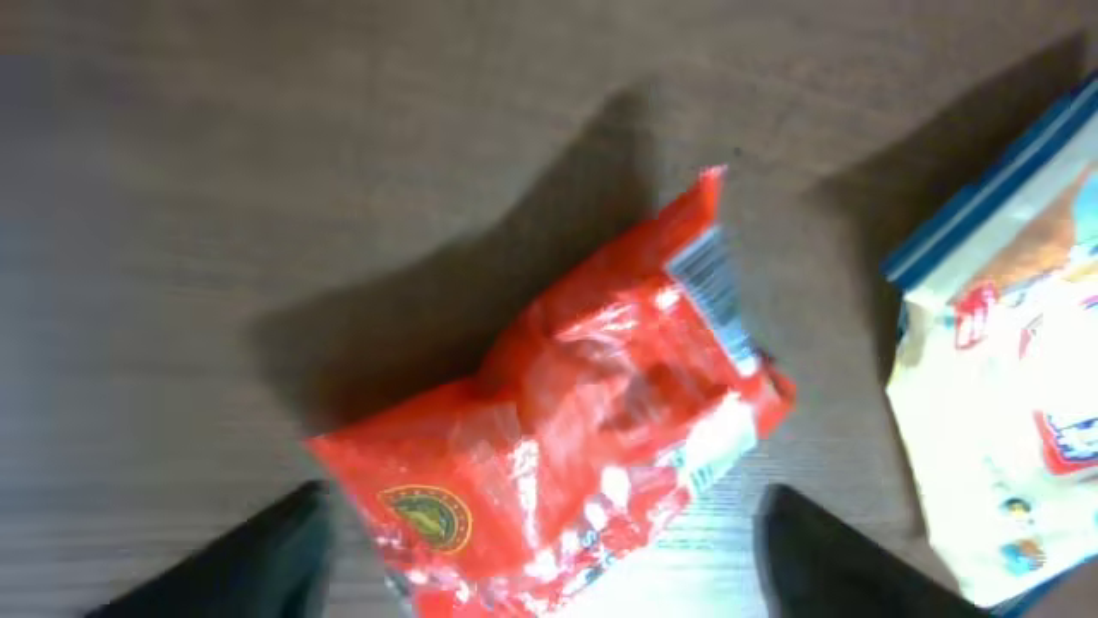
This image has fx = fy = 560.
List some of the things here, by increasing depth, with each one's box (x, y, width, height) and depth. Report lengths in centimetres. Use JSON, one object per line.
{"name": "red plastic snack packet", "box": [309, 168, 484, 450], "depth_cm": 16.8}
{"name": "white and blue pouch", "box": [884, 77, 214, 538], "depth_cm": 23.4}

